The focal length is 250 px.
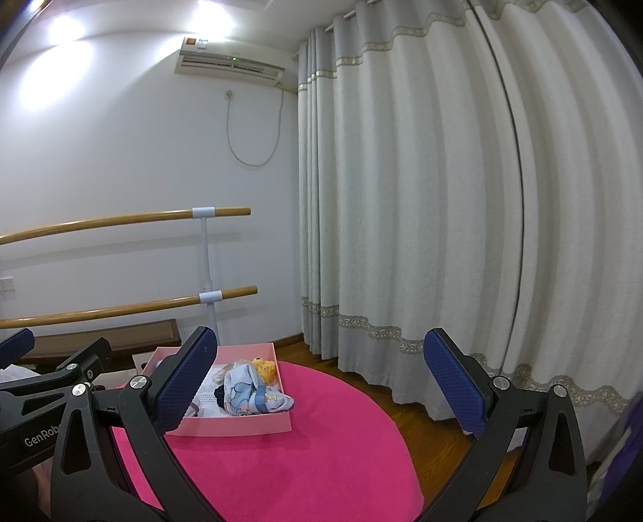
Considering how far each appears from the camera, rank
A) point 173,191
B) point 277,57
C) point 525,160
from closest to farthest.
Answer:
point 525,160, point 173,191, point 277,57

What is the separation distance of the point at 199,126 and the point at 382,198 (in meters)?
1.254

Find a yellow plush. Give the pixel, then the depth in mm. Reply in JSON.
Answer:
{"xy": [265, 366], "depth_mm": 460}

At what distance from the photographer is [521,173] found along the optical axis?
0.632 metres

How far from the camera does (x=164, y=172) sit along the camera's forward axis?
4.119ft

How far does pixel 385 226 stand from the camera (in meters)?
1.190

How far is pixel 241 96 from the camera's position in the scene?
1.462m

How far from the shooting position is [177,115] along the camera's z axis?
1221 millimetres

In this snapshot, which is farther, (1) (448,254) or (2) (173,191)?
(2) (173,191)

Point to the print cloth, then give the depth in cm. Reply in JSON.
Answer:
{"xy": [251, 393], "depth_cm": 33.7}

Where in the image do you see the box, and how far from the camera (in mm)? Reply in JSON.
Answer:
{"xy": [240, 426], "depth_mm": 305}

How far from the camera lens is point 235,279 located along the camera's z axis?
165.7cm

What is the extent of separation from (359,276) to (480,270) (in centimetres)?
70.0

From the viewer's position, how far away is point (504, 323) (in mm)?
728

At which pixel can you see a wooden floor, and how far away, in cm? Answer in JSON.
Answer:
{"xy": [426, 417], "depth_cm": 105.4}

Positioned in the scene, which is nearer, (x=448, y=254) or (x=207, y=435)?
(x=207, y=435)

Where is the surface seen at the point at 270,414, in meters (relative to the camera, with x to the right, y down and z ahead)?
(-0.075, 0.232, 0.315)

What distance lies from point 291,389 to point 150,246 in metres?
1.321

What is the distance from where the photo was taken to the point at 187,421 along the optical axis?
11.03 inches

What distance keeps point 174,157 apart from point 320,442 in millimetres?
1621

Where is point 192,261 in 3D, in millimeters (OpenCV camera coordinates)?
(-819, 13, 1443)
